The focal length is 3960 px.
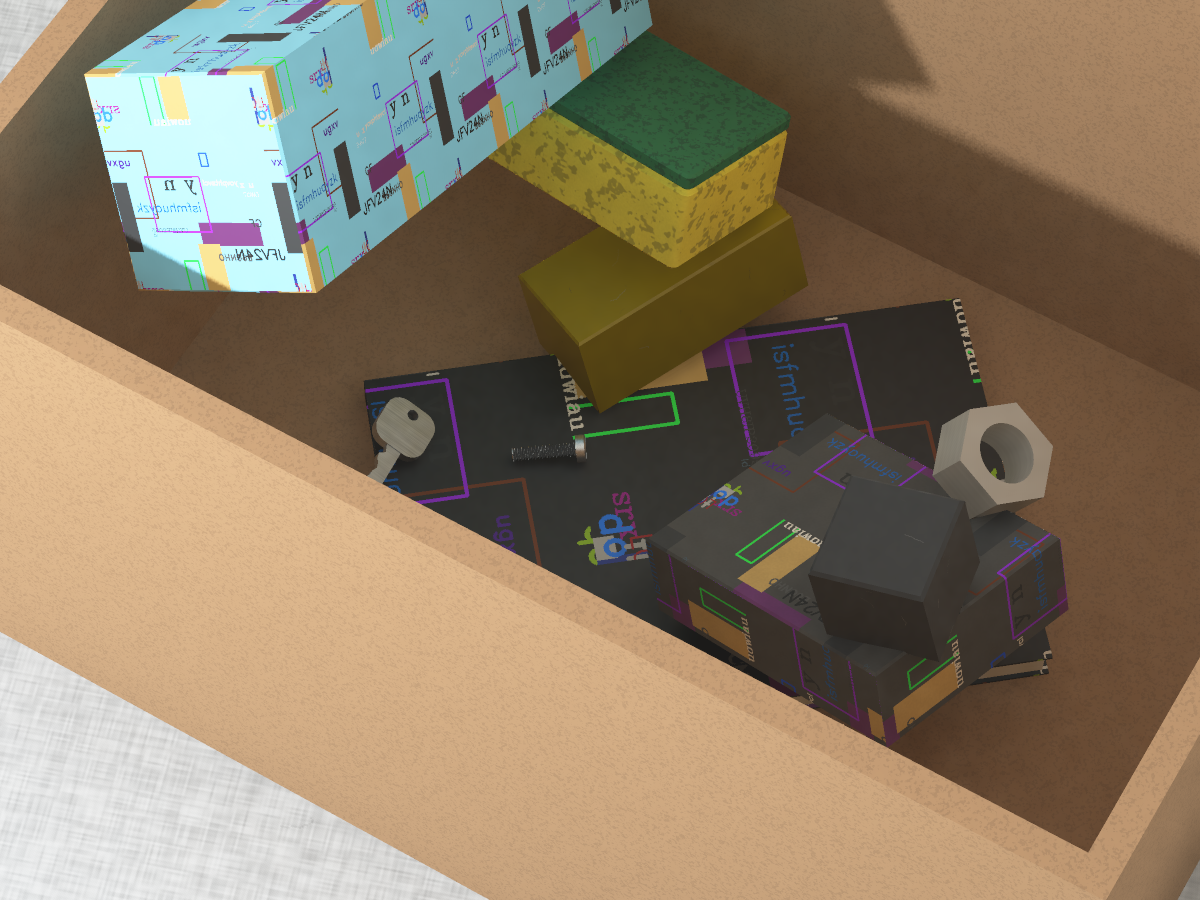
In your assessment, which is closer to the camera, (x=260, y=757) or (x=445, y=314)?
(x=260, y=757)

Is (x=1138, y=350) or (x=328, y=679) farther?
(x=1138, y=350)

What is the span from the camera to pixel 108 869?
4.210 ft

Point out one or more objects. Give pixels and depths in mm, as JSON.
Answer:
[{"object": "box", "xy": [772, 607], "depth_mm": 1250}]

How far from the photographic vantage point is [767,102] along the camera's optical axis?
4.348ft

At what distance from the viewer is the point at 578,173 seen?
1.318m

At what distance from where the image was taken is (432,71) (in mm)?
1201

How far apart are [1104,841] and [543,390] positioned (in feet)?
1.201

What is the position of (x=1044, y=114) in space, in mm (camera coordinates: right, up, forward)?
(146, 110, 1299)

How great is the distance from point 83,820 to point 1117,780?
1.113 feet

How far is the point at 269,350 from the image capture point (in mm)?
1381

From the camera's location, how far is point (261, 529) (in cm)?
114.6

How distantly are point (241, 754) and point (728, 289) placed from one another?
230 millimetres

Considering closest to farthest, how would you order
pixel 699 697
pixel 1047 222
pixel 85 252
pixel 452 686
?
pixel 699 697
pixel 452 686
pixel 85 252
pixel 1047 222

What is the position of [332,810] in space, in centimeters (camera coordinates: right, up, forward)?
(-8.7, -11.8, 129.2)

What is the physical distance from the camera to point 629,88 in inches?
51.97

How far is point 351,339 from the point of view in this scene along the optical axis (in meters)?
1.383

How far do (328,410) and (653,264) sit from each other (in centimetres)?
12.5
